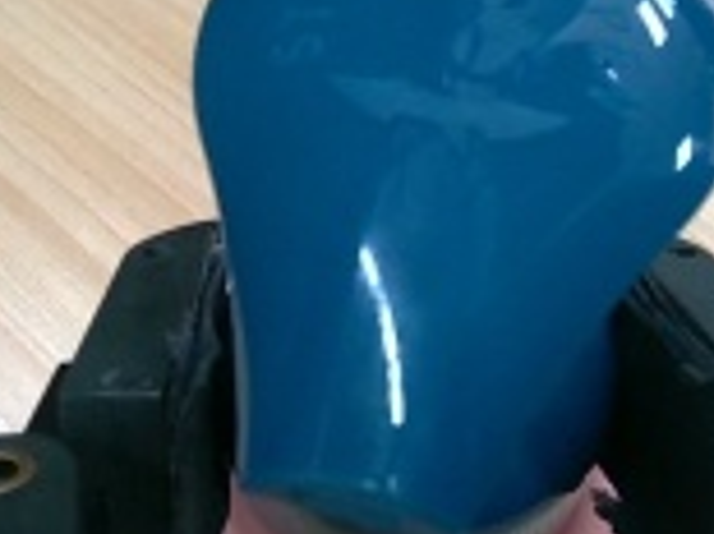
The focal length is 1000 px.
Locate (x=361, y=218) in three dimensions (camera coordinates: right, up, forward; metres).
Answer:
(0.000, 0.004, 0.072)

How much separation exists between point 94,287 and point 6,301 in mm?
26

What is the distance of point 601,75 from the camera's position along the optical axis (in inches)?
2.98

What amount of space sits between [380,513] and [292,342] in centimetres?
1.4

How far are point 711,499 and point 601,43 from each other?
3.5 centimetres

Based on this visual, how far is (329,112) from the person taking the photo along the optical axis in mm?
75

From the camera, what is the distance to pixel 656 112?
3.00 inches

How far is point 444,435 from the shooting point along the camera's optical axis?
0.236 ft

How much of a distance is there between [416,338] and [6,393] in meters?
0.239

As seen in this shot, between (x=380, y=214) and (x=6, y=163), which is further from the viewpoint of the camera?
(x=6, y=163)

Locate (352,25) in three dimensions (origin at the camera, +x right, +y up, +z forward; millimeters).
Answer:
(0, 19, 76)

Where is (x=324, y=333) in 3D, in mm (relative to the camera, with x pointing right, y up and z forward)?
(-2, -5, 72)

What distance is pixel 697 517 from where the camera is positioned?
0.258 ft

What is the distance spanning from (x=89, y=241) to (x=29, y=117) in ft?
0.192

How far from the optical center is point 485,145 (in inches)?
2.88

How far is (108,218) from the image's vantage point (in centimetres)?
32.1

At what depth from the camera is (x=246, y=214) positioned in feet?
0.252

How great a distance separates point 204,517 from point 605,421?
0.036 meters

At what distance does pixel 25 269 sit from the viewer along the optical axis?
12.12 inches
